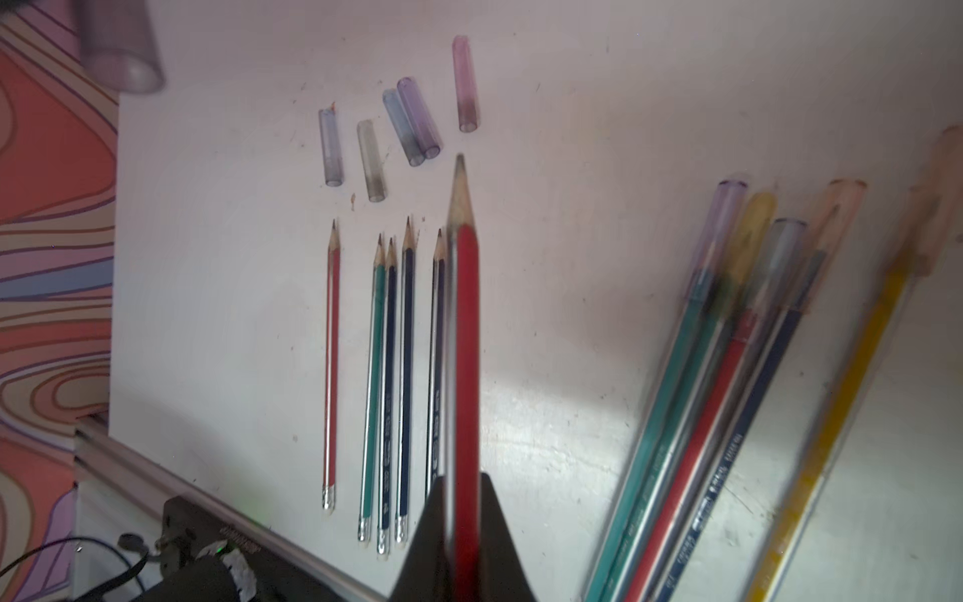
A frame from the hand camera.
<question>How far apart are the fingertips and the bare red pencil near column 332, row 312 (centimetres)? Answer in a sentence.</question>
<answer>It measures 17.1 cm.</answer>
